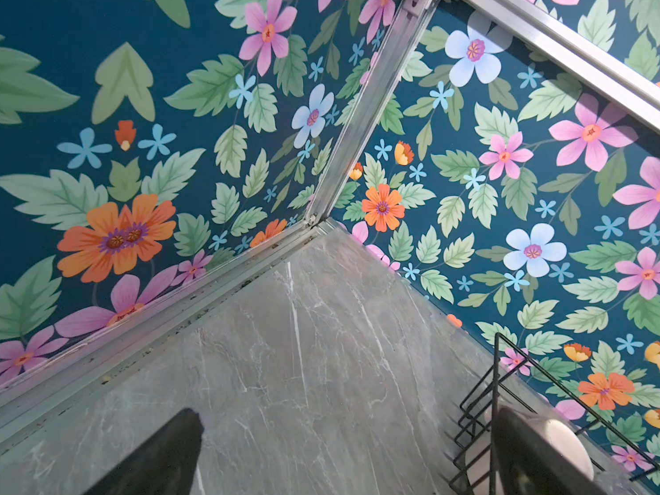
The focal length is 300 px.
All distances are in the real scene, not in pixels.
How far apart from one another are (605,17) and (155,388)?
0.62 metres

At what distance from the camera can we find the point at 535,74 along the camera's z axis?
0.39 m

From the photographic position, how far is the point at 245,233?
18.27 inches

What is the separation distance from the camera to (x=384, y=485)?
0.30 metres

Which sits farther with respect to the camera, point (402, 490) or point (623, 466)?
point (623, 466)

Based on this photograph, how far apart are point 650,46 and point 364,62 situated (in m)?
0.35

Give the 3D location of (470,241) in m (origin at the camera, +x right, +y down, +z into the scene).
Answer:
(0.249, -0.009, 0.509)

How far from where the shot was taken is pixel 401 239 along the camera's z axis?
22.57 inches

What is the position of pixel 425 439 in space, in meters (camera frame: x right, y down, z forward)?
(0.118, 0.223, 0.353)

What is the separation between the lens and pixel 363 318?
45.2cm

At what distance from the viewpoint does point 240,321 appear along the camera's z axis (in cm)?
36.4

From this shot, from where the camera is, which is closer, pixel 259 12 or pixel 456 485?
pixel 259 12

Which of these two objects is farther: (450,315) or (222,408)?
(450,315)

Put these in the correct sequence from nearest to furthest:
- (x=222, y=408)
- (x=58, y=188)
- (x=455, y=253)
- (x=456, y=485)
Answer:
(x=58, y=188) → (x=222, y=408) → (x=456, y=485) → (x=455, y=253)

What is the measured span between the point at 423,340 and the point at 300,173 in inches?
12.92

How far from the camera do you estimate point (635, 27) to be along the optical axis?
1.075ft

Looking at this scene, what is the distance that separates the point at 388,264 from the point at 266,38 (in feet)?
1.39

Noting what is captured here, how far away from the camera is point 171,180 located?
0.974 feet

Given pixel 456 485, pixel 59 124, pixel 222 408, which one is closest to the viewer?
pixel 59 124

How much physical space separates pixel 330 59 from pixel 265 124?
0.381 feet

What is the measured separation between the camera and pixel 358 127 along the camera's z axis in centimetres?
51.7

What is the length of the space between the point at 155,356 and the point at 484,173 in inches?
19.54

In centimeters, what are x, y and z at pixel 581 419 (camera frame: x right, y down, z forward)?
(46.5, 29.7, 50.4)
